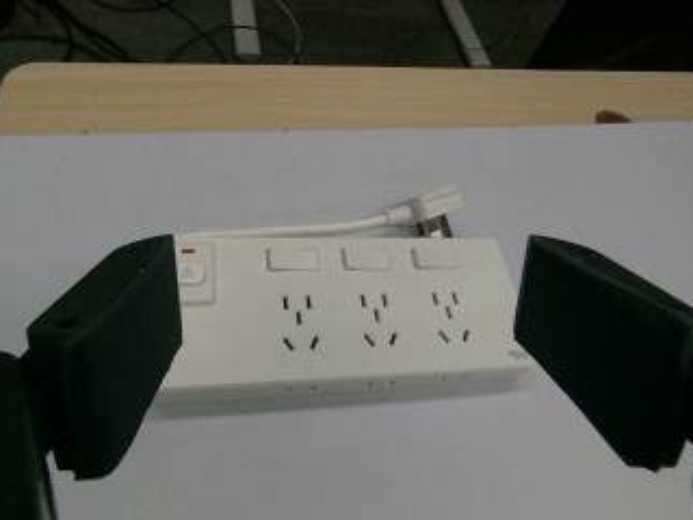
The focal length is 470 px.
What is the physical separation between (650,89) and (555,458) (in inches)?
17.02

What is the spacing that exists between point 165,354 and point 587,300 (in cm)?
8.1

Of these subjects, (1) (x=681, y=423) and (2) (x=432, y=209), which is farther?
(2) (x=432, y=209)

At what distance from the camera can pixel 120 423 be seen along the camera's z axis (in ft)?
0.243

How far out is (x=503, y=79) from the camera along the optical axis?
0.470 meters

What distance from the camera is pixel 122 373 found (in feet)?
0.244

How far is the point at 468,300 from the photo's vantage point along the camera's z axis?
0.921 ft

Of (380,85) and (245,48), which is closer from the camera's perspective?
(380,85)

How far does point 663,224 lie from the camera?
1.283ft

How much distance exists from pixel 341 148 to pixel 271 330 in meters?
0.164

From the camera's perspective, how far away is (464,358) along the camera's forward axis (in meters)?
0.262

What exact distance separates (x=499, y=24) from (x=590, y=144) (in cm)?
139.9

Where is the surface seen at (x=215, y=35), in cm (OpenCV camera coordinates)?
(-36.9, -63.1, 129.7)

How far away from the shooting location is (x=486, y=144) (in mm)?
389

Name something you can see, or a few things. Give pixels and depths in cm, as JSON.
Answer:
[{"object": "strip", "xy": [347, 319], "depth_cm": 25.7}]

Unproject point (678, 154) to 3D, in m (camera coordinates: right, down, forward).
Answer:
(0.300, -0.095, 0.440)

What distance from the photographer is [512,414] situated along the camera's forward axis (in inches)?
10.94

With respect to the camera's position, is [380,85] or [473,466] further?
[380,85]
